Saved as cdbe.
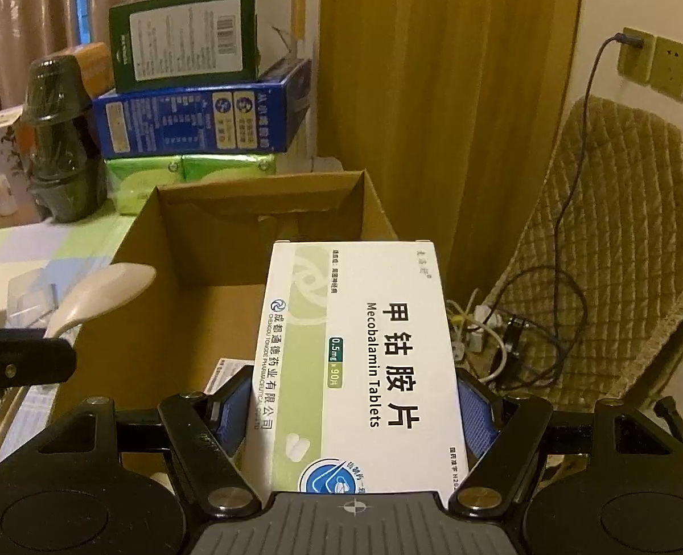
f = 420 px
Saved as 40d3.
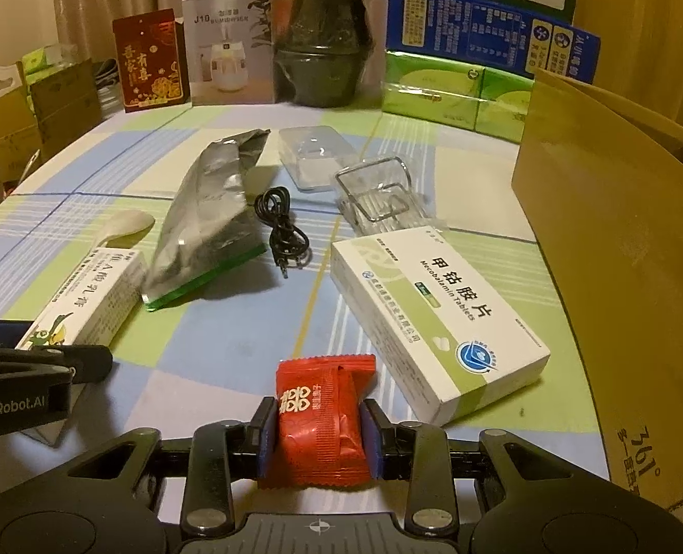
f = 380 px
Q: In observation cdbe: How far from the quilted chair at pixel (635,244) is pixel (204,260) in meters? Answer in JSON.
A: {"value_m": 0.589}
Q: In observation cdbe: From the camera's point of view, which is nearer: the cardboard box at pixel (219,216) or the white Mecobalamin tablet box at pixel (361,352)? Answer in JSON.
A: {"value": "white Mecobalamin tablet box"}
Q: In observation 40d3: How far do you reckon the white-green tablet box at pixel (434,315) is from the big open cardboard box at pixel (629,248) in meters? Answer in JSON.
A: {"value_m": 0.112}
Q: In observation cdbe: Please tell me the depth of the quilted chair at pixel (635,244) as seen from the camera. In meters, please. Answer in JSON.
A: {"value_m": 0.523}
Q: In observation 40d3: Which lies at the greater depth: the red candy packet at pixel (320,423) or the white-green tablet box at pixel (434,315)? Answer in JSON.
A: {"value": "white-green tablet box"}
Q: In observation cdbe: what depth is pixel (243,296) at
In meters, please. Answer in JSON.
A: {"value_m": 0.454}
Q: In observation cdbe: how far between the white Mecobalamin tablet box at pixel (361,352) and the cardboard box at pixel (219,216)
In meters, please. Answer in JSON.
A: {"value_m": 0.318}
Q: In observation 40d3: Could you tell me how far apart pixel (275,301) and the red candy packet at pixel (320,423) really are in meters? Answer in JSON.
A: {"value_m": 0.110}
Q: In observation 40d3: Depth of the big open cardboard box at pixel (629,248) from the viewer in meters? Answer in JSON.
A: {"value_m": 0.156}
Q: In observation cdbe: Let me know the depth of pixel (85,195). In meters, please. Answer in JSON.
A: {"value_m": 0.565}
